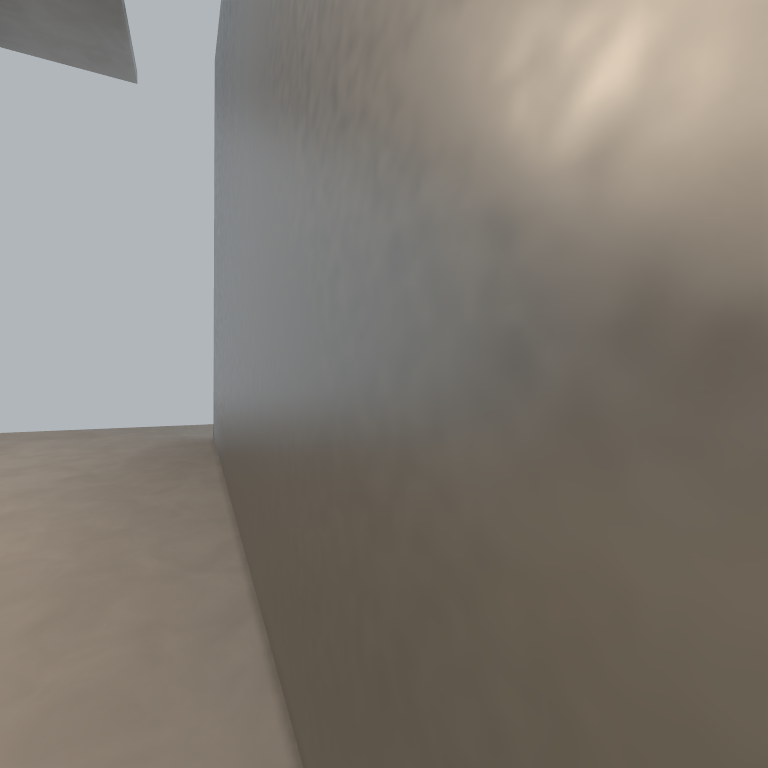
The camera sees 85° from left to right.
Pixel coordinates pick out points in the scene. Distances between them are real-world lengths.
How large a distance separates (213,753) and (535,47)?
1753 mm

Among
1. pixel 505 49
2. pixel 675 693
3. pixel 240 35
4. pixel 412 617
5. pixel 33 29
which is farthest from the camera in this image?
pixel 33 29

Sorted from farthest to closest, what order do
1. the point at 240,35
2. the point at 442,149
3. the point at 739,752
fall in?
the point at 240,35 > the point at 442,149 > the point at 739,752

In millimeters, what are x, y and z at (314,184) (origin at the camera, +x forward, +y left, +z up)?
(1069, 180, 516)

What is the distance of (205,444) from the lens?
15.359 feet

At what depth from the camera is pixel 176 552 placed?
2331 millimetres

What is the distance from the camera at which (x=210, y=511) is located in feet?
9.502

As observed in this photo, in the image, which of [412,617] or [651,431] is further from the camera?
[412,617]

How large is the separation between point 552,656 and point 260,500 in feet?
5.464

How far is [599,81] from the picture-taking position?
0.333 meters

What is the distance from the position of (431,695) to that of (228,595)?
5.621ft

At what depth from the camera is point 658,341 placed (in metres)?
0.292

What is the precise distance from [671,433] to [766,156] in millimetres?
173

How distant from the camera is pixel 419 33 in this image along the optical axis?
58.9cm

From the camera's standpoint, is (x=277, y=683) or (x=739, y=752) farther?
(x=277, y=683)

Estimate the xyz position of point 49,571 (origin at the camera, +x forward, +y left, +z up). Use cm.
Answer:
(209.5, 169.4, -95.0)

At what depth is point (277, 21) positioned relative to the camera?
1.491 m

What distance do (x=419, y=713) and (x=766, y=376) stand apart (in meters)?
0.619

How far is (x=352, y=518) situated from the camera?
831 millimetres

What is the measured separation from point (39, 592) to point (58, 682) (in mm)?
681

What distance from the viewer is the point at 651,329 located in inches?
11.68

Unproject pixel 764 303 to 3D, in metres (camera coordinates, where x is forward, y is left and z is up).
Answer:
(0.239, -0.220, 0.046)

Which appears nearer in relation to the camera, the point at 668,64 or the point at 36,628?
the point at 668,64
